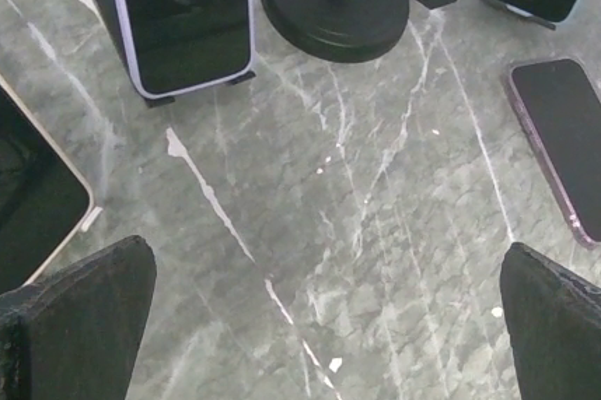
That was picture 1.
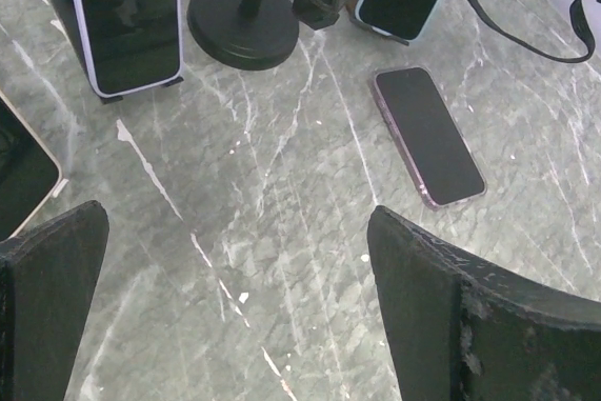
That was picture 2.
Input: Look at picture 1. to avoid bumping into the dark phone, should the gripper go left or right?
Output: Left
